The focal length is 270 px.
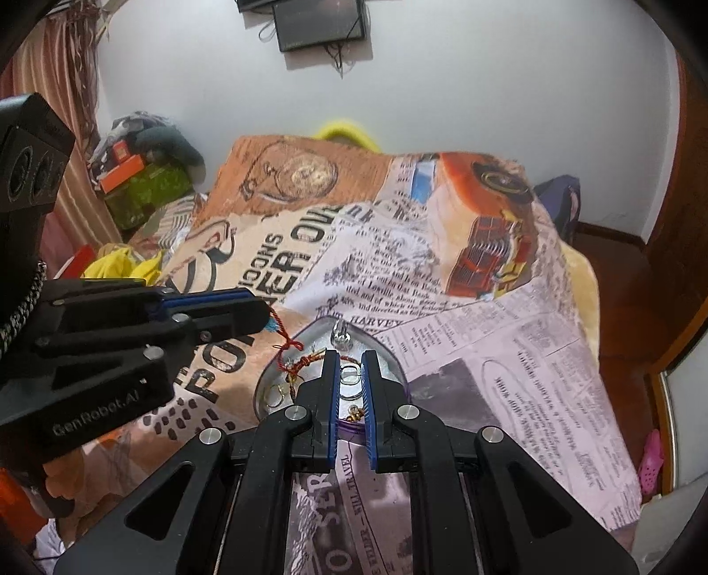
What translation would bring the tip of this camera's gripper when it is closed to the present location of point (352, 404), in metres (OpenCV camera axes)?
(0.004, 0.033, 0.031)

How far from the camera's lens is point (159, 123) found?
1102 millimetres

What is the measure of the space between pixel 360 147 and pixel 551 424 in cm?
132.0

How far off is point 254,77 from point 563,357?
154.8 centimetres

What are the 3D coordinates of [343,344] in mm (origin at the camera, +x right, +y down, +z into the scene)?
(-1, 39, 200)

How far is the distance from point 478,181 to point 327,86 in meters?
0.971

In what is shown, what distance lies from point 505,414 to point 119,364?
0.210 m

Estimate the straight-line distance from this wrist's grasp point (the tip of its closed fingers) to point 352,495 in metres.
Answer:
0.085

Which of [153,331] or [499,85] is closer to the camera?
[153,331]

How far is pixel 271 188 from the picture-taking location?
0.495 metres

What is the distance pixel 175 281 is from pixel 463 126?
129.4 cm

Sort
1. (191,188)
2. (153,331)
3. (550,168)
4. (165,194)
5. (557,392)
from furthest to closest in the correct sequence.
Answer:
(191,188), (165,194), (550,168), (557,392), (153,331)

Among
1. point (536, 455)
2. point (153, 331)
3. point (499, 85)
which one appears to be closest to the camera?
point (153, 331)

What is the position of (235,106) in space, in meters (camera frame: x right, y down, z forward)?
(-0.587, -0.993, 1.131)

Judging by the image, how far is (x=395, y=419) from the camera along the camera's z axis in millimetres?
76

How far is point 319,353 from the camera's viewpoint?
0.196 m

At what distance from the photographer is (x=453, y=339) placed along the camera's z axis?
208mm

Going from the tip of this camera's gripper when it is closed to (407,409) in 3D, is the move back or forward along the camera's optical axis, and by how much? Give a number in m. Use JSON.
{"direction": "back", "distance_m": 0.050}

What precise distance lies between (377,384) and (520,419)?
0.131 meters

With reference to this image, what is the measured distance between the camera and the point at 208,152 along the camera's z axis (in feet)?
4.432

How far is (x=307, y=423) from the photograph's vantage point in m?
0.074

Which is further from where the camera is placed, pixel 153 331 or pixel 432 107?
pixel 432 107

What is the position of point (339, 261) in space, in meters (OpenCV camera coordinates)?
(-0.005, -0.032, 0.282)

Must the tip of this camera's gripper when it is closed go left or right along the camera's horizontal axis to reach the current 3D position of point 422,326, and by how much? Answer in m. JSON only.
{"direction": "right", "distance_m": 0.065}

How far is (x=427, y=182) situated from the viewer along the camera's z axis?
54.3 centimetres

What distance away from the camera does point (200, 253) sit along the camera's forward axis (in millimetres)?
316
